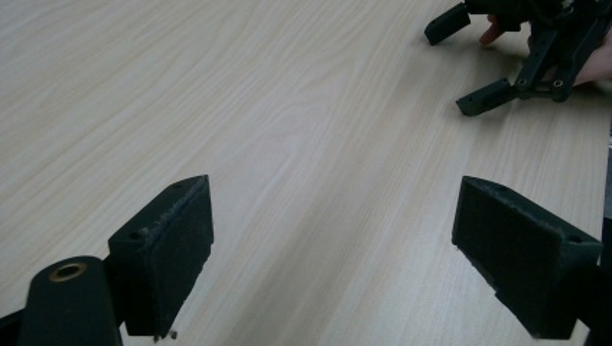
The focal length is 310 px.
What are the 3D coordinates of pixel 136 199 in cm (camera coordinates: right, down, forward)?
(-11.7, 1.8, 21.6)

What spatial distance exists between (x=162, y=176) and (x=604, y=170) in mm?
354

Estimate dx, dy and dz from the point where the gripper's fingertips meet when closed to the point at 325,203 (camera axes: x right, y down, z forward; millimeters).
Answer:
(4, 15, 112)

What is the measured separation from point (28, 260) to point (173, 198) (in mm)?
183

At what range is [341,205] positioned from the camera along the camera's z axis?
0.742 ft

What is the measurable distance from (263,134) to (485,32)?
0.252 metres

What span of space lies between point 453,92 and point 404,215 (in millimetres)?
143

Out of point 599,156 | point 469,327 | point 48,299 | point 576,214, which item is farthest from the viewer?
point 599,156

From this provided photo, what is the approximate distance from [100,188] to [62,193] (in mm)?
24

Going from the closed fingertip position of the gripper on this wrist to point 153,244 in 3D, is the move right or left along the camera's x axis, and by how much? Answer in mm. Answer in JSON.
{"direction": "left", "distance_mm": 42}

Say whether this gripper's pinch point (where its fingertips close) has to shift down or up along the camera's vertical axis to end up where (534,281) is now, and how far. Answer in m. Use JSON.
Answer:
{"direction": "down", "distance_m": 0.017}

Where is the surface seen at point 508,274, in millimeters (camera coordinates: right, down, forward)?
(50, 25, 77)

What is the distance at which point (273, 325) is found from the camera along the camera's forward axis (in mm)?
185

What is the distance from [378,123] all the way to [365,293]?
140mm

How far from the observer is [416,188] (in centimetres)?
23.9

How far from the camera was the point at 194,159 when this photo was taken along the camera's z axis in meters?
0.235

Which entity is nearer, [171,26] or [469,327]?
[469,327]

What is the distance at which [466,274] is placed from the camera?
209 mm

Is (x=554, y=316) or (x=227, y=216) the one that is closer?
(x=554, y=316)

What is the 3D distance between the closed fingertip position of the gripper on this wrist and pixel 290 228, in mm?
107

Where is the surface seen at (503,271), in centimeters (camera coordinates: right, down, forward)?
(5.0, 2.5, 7.9)

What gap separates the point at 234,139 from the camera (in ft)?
0.810

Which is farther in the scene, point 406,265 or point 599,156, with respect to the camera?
point 599,156

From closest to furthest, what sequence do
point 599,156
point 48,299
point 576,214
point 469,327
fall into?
point 48,299
point 469,327
point 576,214
point 599,156

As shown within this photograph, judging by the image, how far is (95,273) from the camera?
2.42 inches

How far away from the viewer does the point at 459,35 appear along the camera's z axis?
33.6 centimetres

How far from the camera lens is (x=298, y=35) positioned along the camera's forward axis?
12.44 inches
